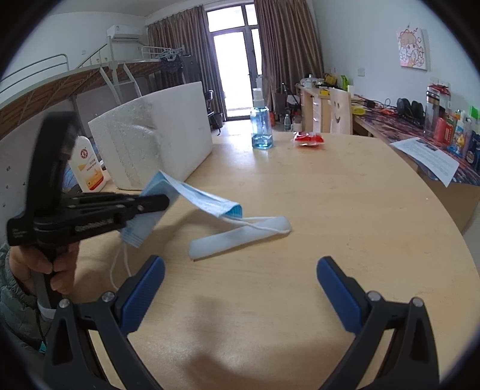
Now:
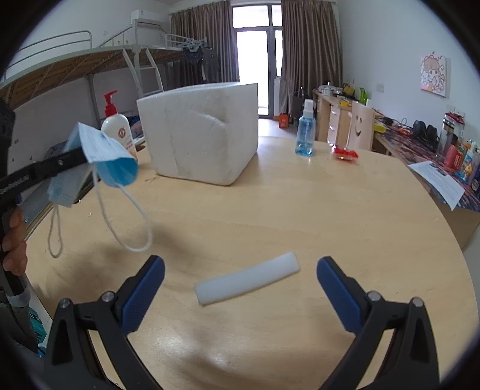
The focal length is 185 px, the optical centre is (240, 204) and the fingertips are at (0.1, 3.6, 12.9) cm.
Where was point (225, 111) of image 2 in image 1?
[151, 118]
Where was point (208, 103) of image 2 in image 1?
[135, 113]
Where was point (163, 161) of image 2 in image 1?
[118, 175]
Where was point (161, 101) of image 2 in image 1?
[103, 118]
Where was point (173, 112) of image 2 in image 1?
[113, 128]
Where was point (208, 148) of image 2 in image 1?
[147, 157]
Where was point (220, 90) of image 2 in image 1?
[143, 99]
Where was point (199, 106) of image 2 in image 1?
[130, 118]
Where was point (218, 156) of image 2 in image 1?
[156, 162]
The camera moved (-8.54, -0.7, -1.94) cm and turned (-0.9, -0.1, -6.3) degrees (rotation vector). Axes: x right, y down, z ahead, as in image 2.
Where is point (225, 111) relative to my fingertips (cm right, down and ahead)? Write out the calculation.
Same point in image 1: (151, 118)
Lens distortion: too large to triangulate
Depth ≈ 22.5 cm
Right of the camera ≈ -2.0 cm
Down from the camera ≈ -12.5 cm
From the fingertips = (right, down, depth) − fingertips = (-2.0, -12.5, 22.5) − (0.1, 3.6, 12.9) = (-2.1, -16.1, 9.6) cm
Between the fingers? no
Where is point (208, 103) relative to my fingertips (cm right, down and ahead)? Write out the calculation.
Same point in image 1: (135, 113)
Lens distortion: too large to triangulate
Depth ≈ 21.9 cm
Right of the camera ≈ -4.3 cm
Down from the camera ≈ -13.7 cm
From the fingertips = (right, down, depth) − fingertips = (-4.3, -13.7, 21.9) − (0.1, 3.6, 12.9) = (-4.4, -17.3, 9.0) cm
Between the fingers? no
